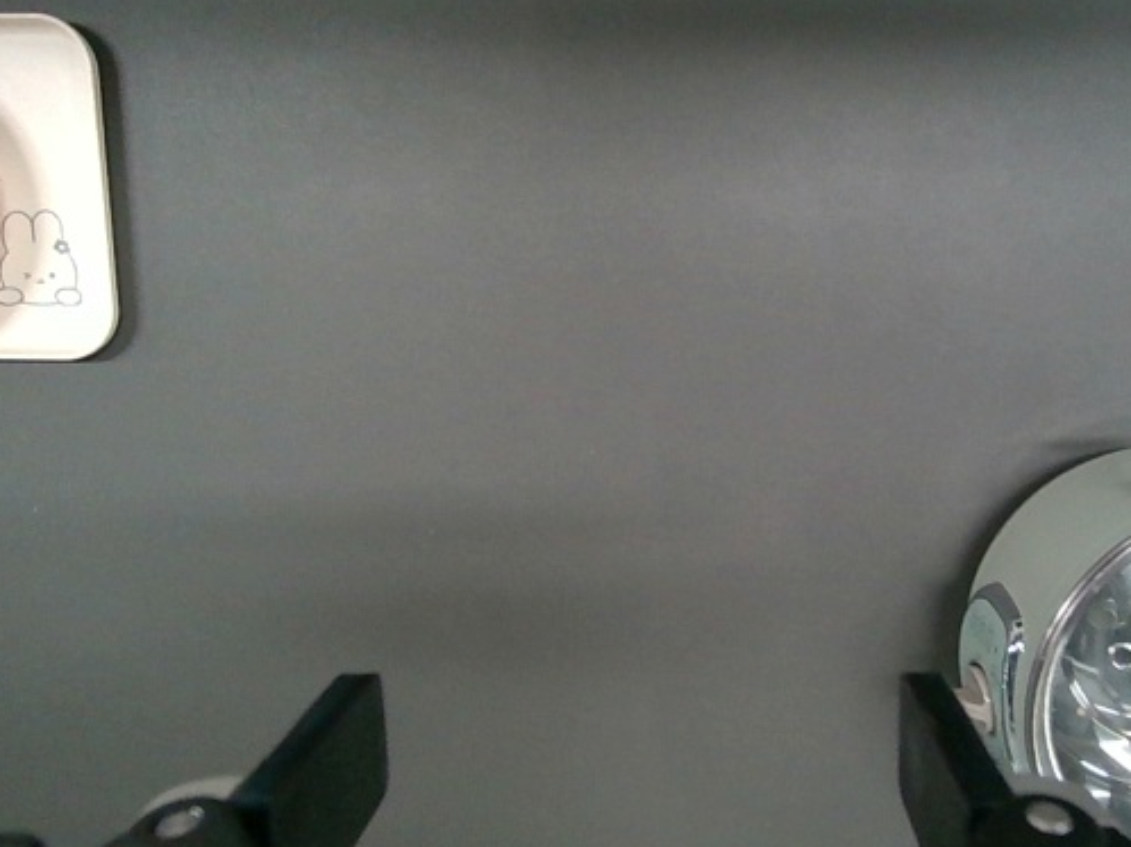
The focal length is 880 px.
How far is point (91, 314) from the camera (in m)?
0.58
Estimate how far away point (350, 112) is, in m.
0.57
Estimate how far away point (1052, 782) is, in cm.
47.5
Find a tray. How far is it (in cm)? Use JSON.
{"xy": [42, 187], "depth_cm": 57.7}
